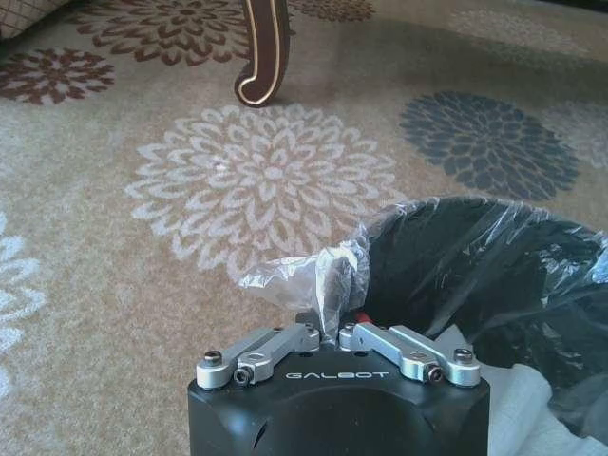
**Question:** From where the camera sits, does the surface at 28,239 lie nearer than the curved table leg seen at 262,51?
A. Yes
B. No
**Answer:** A. Yes

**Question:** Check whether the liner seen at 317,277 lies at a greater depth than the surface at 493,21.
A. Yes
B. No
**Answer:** B. No

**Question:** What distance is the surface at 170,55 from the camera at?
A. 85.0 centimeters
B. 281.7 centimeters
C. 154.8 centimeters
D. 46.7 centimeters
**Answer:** A. 85.0 centimeters

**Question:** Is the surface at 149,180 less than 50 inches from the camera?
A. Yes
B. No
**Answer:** A. Yes

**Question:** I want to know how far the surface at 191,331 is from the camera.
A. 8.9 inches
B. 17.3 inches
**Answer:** B. 17.3 inches

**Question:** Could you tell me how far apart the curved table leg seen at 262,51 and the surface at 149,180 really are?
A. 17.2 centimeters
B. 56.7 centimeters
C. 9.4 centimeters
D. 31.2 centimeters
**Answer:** D. 31.2 centimeters

